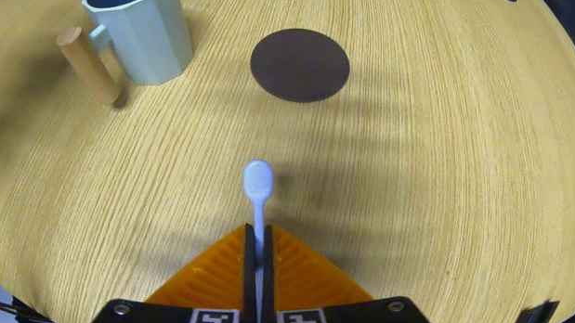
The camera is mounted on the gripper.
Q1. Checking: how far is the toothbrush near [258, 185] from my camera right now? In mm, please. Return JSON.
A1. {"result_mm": 142}

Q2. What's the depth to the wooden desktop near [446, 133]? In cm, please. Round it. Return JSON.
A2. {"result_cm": 23}

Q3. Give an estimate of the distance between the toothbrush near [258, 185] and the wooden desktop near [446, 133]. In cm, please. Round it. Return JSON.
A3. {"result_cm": 17}

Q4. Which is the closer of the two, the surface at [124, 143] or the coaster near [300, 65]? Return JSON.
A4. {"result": "surface at [124, 143]"}

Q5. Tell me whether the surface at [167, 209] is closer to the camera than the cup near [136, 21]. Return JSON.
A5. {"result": false}

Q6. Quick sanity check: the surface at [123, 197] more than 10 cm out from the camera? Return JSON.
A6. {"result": true}

